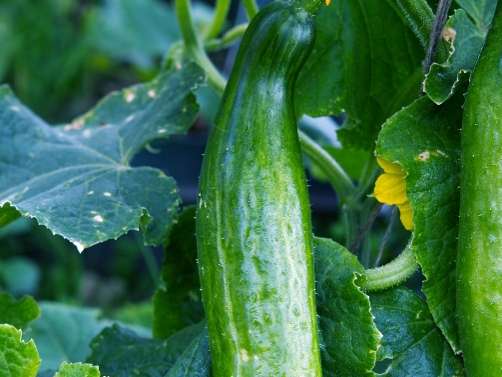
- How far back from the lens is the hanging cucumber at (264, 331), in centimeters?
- 53.1 centimetres
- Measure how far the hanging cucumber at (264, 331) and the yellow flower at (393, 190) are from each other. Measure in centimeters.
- 9.1 centimetres
